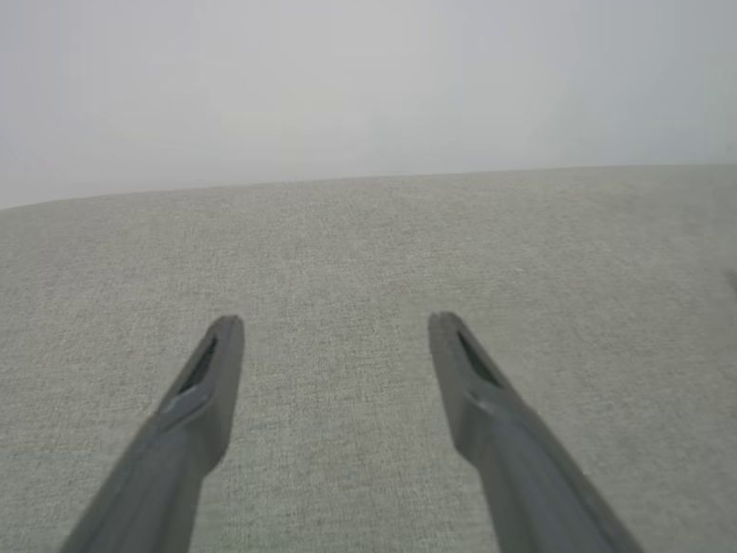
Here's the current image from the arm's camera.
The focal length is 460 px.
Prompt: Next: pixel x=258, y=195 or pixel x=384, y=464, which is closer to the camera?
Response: I'd say pixel x=384, y=464.

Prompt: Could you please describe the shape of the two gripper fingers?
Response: They are long and narrow, with rounded tips.

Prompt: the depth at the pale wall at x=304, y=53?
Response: About 0.483 meters from the camera.

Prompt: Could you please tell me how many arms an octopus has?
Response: An octopus has eight arms.

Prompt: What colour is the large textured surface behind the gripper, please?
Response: Grey

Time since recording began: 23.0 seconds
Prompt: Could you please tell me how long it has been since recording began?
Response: It has been 23.0 seconds since recording began.

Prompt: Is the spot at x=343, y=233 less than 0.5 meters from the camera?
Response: yes

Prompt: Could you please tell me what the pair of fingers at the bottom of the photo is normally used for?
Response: Grasping and holding objects

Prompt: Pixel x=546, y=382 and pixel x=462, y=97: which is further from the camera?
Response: Pixel x=462, y=97, it's more distant.

